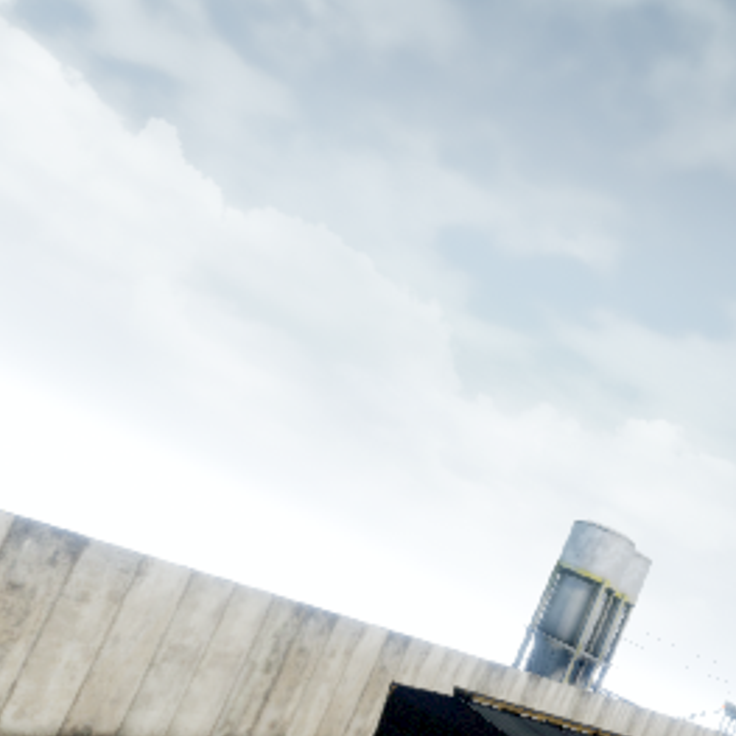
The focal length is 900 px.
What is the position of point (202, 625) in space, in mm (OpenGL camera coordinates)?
(-2764, -4472, -14787)

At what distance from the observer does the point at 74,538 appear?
478 inches

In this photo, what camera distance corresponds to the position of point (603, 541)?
55250mm

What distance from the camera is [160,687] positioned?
14.3 metres

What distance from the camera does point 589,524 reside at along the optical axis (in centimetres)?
5603

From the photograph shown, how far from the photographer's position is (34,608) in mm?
11882

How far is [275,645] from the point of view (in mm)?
16636

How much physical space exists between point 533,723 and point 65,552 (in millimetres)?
8097

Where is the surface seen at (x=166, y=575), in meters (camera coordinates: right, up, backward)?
(-3.13, -3.36, -13.78)

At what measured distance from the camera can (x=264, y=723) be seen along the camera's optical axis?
17022 millimetres

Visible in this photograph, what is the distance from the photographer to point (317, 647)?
17.9 meters

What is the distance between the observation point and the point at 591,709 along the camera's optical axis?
120ft

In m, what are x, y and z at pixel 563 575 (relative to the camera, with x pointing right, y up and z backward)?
(12.59, -13.83, -56.26)

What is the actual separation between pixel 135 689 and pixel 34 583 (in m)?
3.14
